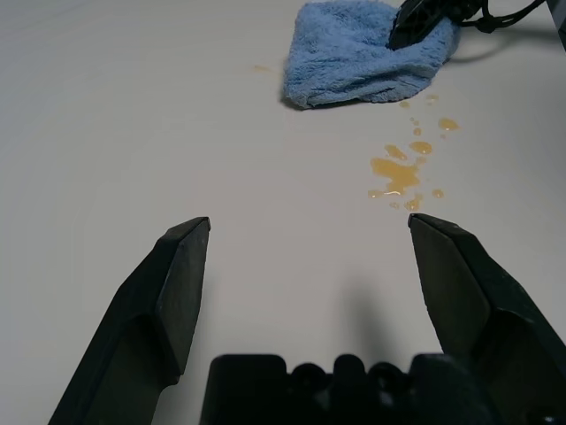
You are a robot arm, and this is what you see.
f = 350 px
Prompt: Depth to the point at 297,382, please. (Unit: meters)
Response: 0.06 m.

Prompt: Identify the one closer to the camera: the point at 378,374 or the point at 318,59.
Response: The point at 378,374.

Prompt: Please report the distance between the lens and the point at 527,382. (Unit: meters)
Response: 0.07 m.

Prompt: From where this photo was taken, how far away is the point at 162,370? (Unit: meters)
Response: 0.08 m.

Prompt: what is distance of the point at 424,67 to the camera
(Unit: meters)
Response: 0.30 m.

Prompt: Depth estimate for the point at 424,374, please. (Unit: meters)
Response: 0.06 m.

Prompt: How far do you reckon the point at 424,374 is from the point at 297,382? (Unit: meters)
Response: 0.02 m.

